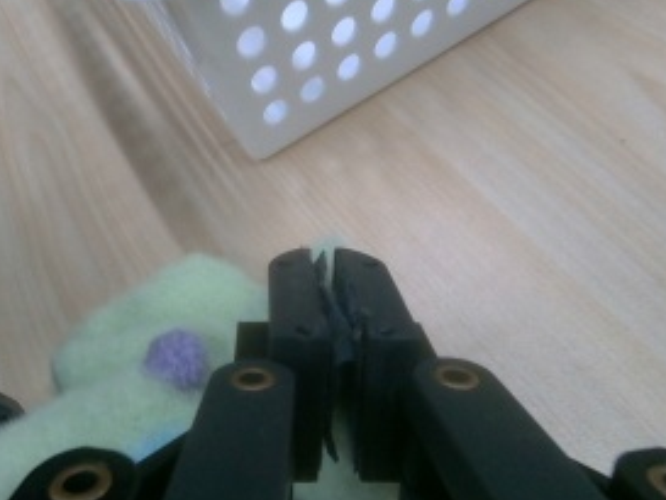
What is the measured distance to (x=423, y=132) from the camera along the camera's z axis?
0.639 feet

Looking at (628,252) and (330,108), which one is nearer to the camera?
(628,252)

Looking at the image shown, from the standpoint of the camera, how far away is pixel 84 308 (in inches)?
7.26

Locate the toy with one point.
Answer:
(132,330)

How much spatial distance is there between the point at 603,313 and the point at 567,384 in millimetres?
23

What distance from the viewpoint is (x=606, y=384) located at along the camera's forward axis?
5.84 inches

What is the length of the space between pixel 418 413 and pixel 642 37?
18.7 centimetres

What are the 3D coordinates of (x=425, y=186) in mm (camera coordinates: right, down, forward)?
(31, -21, 185)

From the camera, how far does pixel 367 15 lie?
0.17 m

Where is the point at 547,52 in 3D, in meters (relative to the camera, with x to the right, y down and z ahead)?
(0.077, -0.072, 0.202)

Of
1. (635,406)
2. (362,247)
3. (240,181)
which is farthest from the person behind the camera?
(240,181)

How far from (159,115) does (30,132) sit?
0.217 ft

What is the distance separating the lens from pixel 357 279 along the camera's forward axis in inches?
3.62

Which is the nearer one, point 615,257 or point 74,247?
point 615,257

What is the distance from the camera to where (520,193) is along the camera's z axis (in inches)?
7.00

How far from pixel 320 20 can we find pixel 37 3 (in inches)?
8.23

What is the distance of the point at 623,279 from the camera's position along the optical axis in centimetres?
16.0

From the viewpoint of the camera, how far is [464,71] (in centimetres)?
20.4
